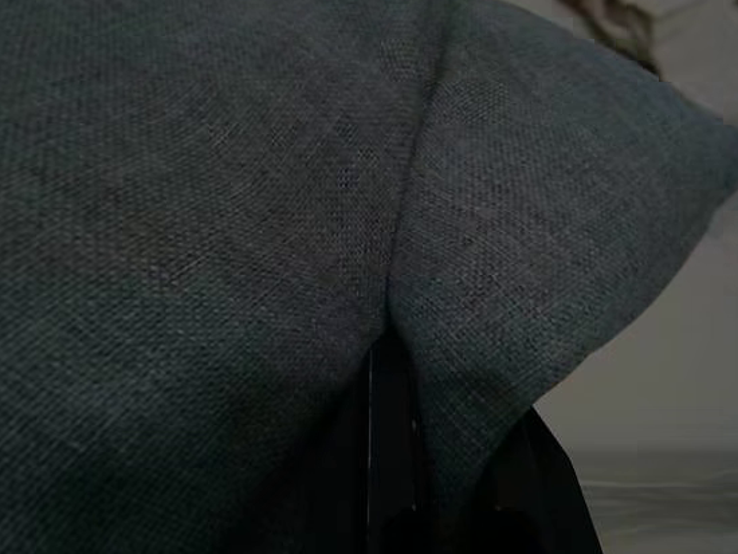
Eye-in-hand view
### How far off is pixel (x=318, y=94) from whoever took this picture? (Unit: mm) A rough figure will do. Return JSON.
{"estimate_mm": 96}

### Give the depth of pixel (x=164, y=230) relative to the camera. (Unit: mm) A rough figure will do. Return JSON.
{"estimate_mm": 72}

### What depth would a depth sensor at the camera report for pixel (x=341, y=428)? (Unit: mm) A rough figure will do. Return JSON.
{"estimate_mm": 72}

